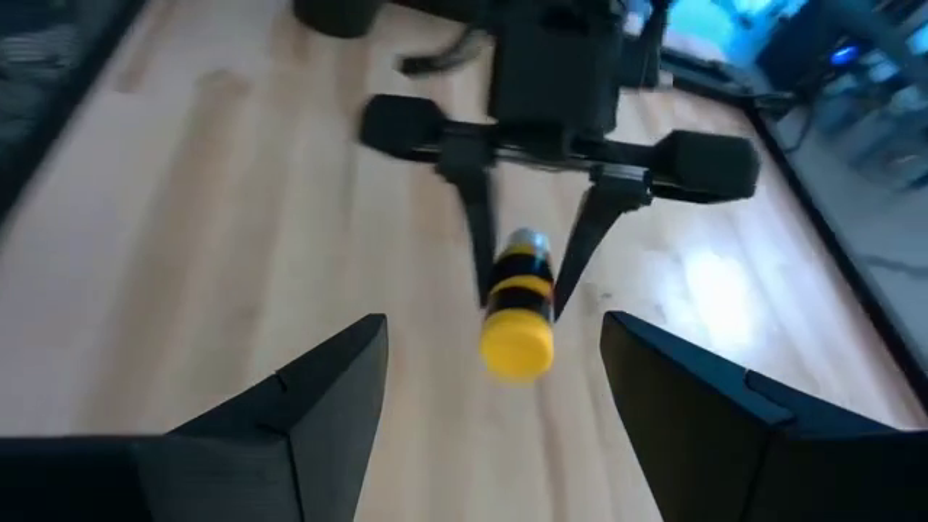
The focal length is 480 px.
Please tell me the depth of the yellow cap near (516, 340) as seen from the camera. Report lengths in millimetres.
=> about 207 mm
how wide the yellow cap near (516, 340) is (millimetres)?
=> about 31 mm
